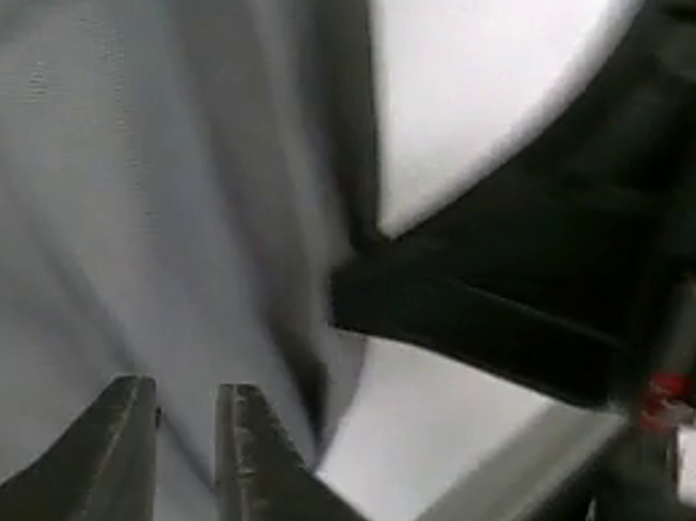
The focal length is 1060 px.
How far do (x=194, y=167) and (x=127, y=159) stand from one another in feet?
0.091

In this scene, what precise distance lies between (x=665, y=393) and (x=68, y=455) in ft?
0.665

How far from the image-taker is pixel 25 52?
0.935 ft

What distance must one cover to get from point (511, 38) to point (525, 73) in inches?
0.76

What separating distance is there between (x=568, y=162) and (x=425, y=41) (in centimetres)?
17.0

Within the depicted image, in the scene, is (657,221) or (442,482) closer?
(657,221)

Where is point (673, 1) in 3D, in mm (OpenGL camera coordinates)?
(78, 63, -267)

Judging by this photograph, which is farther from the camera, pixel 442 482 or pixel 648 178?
pixel 442 482

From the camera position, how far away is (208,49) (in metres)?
0.336

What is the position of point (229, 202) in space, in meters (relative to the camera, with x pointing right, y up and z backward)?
(-0.040, 0.019, -0.353)

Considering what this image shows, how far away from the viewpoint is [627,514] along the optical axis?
1.846 feet

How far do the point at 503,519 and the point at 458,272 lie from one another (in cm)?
27.3

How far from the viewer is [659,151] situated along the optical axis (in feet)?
0.855

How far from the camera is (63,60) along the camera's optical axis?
295 mm

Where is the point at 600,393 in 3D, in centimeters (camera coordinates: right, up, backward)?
(6.6, -3.6, -29.0)

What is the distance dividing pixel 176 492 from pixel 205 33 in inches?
6.01

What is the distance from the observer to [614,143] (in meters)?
0.264

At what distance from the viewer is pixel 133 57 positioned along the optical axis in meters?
0.314

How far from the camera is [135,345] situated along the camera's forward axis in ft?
1.084

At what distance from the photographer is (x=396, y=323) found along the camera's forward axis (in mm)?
302
